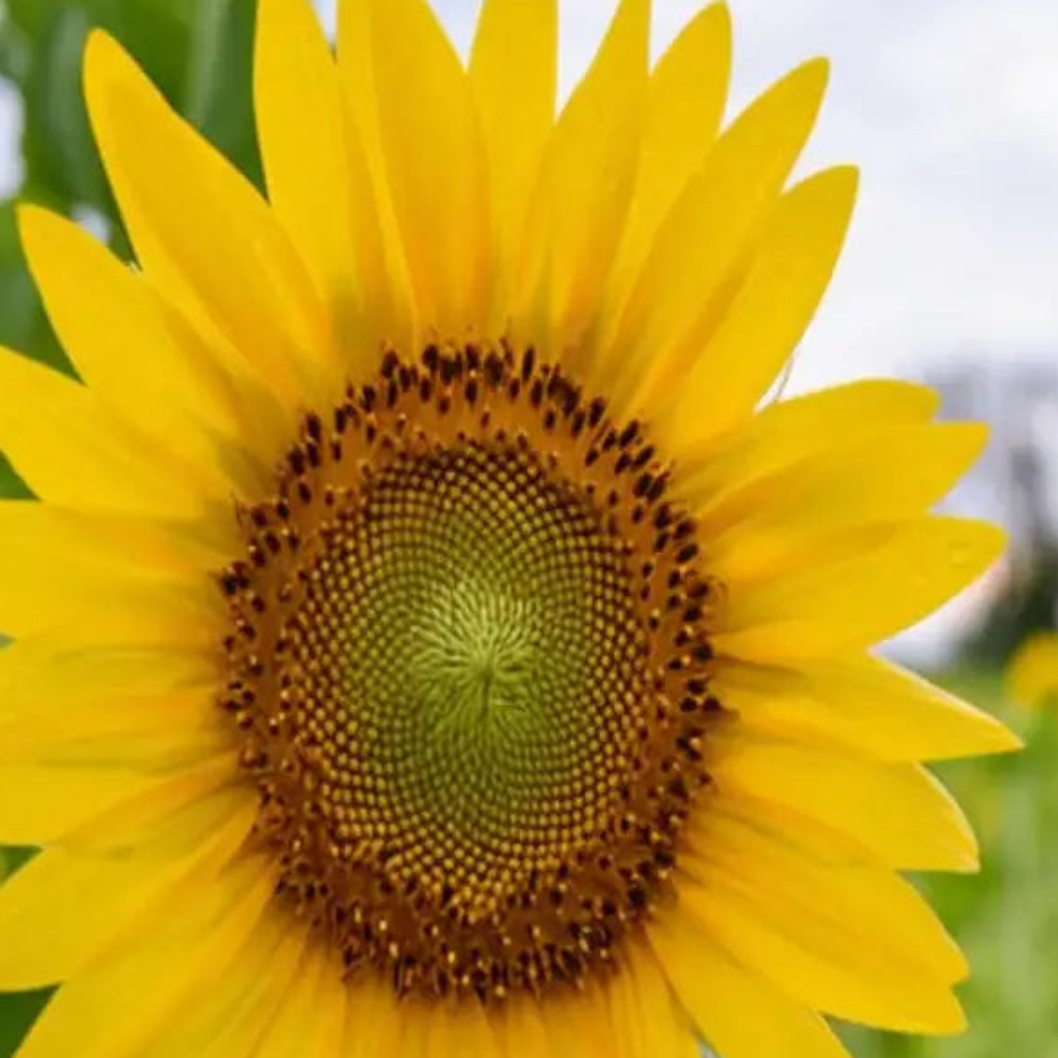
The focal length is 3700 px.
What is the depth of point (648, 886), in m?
0.53
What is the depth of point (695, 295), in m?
0.50
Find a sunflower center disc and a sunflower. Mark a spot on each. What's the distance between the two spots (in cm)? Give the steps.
Sunflower center disc: at (468, 675), depth ≈ 52.6 cm
Sunflower: at (451, 655), depth ≈ 52.7 cm
Difference across the image ≈ 0.4 cm
Depth difference = 52.7 - 52.6 = 0.1 cm
Straight-line distance = √(difference across the image² + depth difference²) = √(0.4² + 0.1²) = 0.4 cm
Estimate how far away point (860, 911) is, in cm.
50.3
